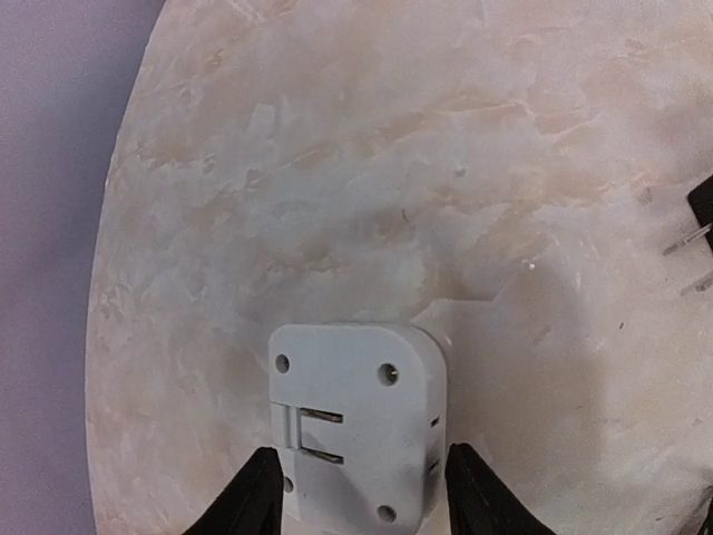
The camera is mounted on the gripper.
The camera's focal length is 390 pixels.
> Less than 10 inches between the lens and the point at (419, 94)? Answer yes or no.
Yes.
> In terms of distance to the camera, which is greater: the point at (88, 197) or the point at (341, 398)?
The point at (88, 197).
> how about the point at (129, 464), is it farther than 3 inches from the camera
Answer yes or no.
Yes.
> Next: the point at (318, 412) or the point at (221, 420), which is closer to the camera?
The point at (318, 412).
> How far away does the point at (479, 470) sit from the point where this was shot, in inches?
3.0 inches.
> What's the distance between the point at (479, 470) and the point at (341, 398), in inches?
1.6 inches.
